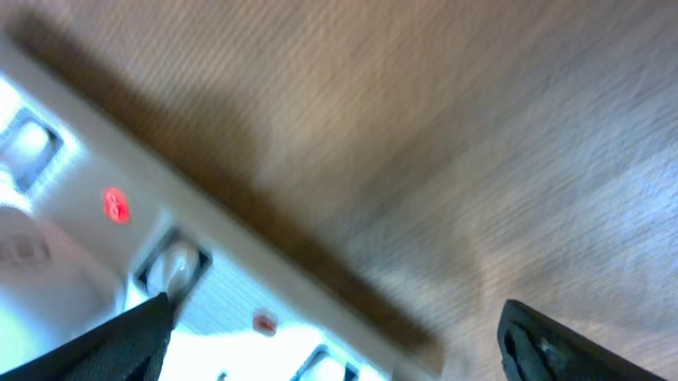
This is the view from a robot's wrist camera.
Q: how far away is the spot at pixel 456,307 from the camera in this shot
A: 10.5 cm.
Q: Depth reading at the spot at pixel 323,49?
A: 9.2 cm.
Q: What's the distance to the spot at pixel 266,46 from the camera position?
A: 9.4 cm.
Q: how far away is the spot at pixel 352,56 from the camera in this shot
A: 9.1 cm.
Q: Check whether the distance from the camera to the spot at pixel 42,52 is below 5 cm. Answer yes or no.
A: No.
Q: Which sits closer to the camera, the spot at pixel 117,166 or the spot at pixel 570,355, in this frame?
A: The spot at pixel 570,355.
